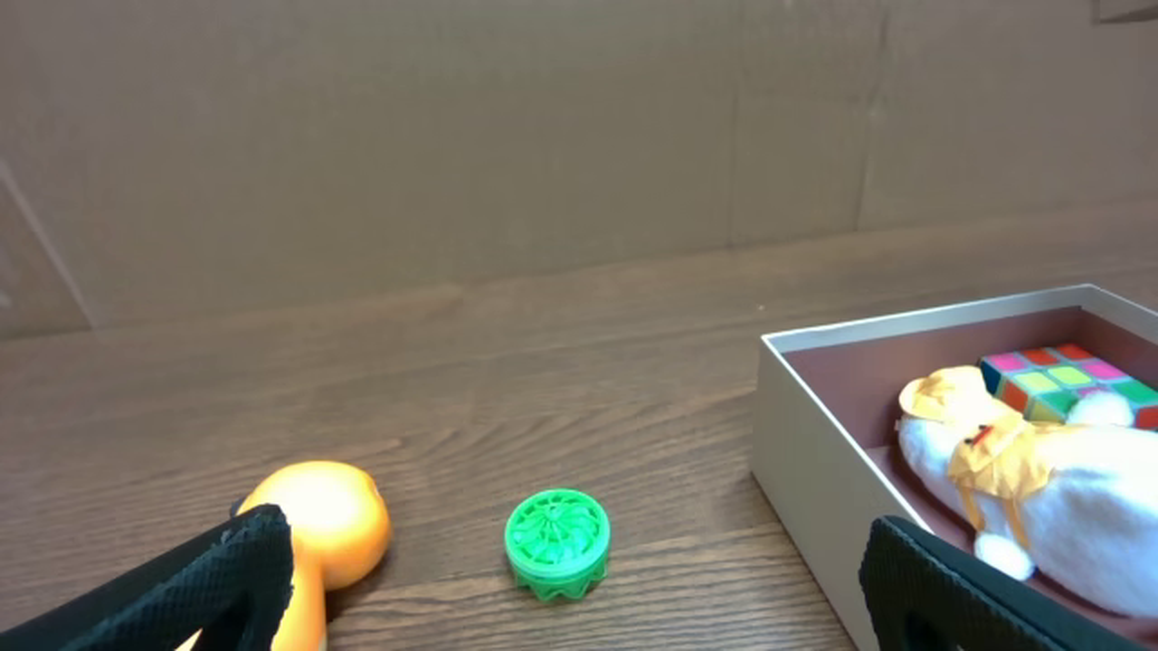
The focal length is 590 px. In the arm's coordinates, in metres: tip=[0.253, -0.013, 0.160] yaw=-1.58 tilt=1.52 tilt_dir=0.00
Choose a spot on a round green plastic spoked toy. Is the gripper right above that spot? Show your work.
Round green plastic spoked toy: pixel (556, 525)
Going straight down, the gripper lands: below the picture
Gap right in the picture ≈ -0.023 m
Gap up in the picture ≈ 0.138 m
Picture right, in the arm's axes = (cos(yaw), sin(yaw)) = (cos(-1.58), sin(-1.58)) = (-0.009, -1.000)
Picture up, in the arm's axes = (-sin(yaw), cos(yaw)) = (1.000, -0.009)
Move = gap right × picture right + gap up × picture up = -0.023 × (-0.009, -1.000) + 0.138 × (1.000, -0.009) = (0.138, 0.022) m
Target = tip + move = (0.253, -0.013) + (0.138, 0.022) = (0.391, 0.009) m
Length of the move = √(0.138² + 0.022²) = 0.140 m
Lined up (within 0.02 m)? 0.140 ≥ 0.02, so no
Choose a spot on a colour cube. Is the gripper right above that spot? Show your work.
Colour cube: pixel (1039, 378)
Going straight down, the gripper lands: below the picture
Gap right in the picture ≈ 0.229 m
Gap up in the picture ≈ 0.185 m
Picture right, in the arm's axes = (cos(yaw), sin(yaw)) = (cos(-1.58), sin(-1.58)) = (-0.009, -1.000)
Picture up, in the arm's axes = (-sin(yaw), cos(yaw)) = (1.000, -0.009)
Move = gap right × picture right + gap up × picture up = 0.229 × (-0.009, -1.000) + 0.185 × (1.000, -0.009) = (0.183, -0.231) m
Target = tip + move = (0.253, -0.013) + (0.183, -0.231) = (0.436, -0.244) m
Length of the move = √(0.183² + (-0.231)²) = 0.295 m
Lined up (within 0.02 m)? 0.295 ≥ 0.02, so no
